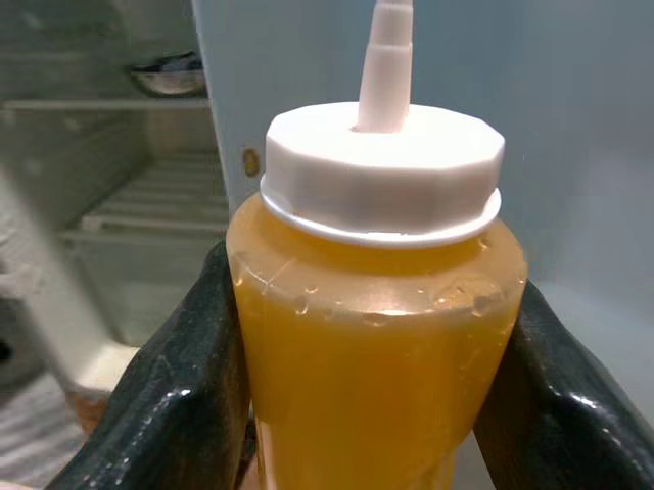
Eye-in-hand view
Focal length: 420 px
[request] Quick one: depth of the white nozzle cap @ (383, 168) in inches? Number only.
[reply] 2.1
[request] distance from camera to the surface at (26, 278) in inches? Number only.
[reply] 21.1
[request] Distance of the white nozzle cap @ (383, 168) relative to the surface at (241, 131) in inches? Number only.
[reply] 6.6
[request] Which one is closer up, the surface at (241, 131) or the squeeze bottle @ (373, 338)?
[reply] squeeze bottle @ (373, 338)
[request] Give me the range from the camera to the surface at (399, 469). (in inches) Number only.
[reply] 2.6
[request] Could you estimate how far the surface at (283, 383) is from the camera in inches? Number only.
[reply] 2.5
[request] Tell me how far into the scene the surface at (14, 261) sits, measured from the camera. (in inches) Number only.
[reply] 20.4
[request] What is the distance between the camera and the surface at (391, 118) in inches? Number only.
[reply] 2.4
